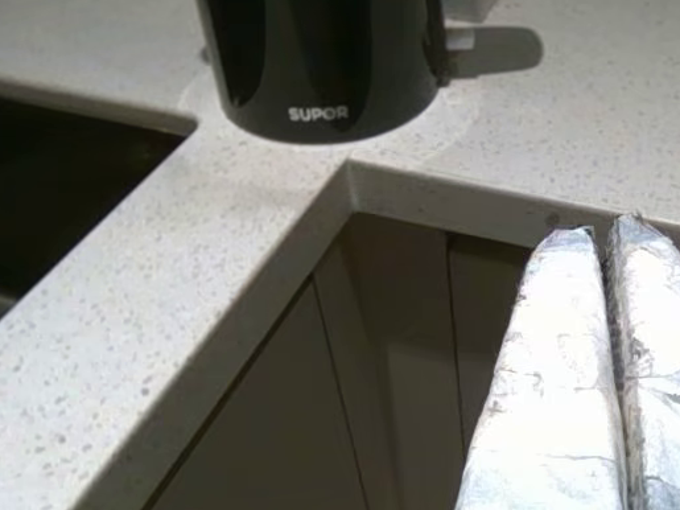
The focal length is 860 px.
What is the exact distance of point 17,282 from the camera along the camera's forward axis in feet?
2.500

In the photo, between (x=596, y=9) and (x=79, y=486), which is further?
(x=596, y=9)

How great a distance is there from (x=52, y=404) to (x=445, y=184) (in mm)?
229

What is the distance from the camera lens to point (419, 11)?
0.503 metres

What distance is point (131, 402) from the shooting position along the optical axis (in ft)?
1.303

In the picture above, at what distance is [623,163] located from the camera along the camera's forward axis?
1.553ft

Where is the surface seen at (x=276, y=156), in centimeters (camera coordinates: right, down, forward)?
(-3.4, -5.7, 52.1)

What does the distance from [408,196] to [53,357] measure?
0.205 m

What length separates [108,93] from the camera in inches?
23.35

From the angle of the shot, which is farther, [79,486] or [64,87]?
[64,87]

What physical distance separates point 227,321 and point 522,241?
0.554ft

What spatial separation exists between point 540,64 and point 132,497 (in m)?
0.362

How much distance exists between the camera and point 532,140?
0.501m

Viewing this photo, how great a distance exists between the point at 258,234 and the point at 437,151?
0.117m

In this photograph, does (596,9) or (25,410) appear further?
(596,9)

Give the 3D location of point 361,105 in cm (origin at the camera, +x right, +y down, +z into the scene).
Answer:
(1.4, -8.7, 51.2)

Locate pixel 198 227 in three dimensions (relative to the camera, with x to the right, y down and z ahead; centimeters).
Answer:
(-7.2, -1.4, 48.2)

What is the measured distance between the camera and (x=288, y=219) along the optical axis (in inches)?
18.78

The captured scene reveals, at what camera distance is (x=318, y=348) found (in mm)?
565

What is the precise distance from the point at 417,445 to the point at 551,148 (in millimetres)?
314

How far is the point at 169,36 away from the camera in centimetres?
64.2
